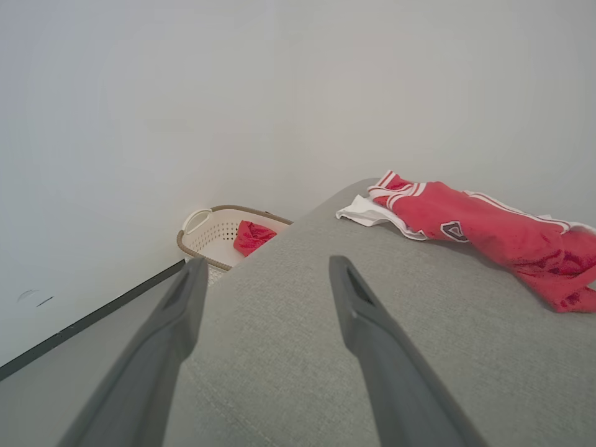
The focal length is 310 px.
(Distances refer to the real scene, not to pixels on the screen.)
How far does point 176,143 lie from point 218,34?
25.6 cm

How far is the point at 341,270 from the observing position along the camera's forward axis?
0.096 metres

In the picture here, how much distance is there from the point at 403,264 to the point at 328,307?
0.106 meters

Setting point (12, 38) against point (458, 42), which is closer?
point (12, 38)

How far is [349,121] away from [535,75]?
1.176ft

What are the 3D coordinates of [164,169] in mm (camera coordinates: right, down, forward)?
(-300, -122, 657)

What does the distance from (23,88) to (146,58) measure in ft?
0.695

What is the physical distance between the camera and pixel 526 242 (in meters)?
0.315

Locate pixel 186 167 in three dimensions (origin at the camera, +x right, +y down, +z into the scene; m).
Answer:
(-0.268, -0.133, 0.705)

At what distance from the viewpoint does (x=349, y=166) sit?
802 mm

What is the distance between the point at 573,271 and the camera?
0.309m

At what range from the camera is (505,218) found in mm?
345

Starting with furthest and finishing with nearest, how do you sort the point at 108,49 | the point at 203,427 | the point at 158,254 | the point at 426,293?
the point at 158,254 > the point at 108,49 > the point at 426,293 > the point at 203,427

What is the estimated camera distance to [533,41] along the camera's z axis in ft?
1.686

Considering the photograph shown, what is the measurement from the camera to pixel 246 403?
0.229m

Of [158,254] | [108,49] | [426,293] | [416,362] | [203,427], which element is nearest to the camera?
[416,362]

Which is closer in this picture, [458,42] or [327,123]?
[458,42]

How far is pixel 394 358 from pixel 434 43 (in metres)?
0.680

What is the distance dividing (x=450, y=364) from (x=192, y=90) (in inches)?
25.97

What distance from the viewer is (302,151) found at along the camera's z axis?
860 mm

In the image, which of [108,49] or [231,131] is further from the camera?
[231,131]

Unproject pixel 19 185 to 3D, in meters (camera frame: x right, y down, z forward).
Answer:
(-0.452, -0.062, 0.444)

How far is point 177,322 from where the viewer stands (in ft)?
0.246
